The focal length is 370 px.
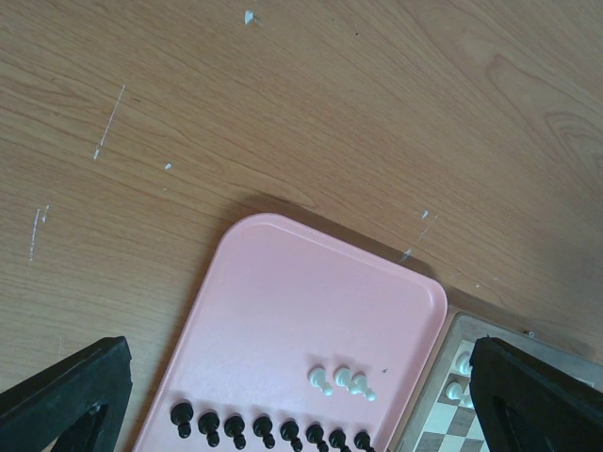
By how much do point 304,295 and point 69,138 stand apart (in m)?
0.186

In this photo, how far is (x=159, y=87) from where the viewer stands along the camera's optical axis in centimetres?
21.9

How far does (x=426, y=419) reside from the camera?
0.335 m

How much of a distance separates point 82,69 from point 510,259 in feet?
1.298

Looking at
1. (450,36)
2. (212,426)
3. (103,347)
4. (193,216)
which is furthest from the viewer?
(450,36)

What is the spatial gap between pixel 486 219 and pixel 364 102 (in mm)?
173

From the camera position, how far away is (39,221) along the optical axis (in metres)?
0.209

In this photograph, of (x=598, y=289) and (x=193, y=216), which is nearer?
(x=193, y=216)

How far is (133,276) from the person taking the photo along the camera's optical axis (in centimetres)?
23.5

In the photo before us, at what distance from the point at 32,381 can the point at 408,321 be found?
307mm

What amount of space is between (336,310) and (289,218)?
8.7 centimetres

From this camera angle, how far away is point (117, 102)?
0.696 ft

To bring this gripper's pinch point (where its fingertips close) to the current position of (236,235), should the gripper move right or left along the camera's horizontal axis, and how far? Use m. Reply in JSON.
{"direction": "left", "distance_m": 0.043}

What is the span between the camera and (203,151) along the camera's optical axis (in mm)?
237

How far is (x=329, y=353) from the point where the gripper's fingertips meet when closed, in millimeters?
222

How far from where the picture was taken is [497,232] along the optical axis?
35.7 cm

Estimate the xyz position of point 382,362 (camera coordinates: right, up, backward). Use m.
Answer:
(0.076, -0.120, -0.329)

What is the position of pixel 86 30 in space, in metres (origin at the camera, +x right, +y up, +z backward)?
(-0.116, 0.108, -0.200)

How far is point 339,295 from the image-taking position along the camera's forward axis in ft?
0.973

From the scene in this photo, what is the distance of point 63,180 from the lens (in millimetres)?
209

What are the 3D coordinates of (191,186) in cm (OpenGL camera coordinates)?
(-6.9, 2.6, -23.8)

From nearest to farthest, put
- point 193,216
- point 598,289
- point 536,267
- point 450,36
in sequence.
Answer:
point 193,216 → point 450,36 → point 536,267 → point 598,289

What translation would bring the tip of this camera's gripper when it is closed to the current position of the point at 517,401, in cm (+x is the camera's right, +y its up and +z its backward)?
(4.4, -0.1, 2.0)

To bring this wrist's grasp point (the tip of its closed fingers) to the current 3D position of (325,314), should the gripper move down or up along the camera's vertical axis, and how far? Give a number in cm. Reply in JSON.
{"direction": "down", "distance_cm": 3.5}

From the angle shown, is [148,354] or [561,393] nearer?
[561,393]

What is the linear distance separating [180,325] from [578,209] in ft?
1.392
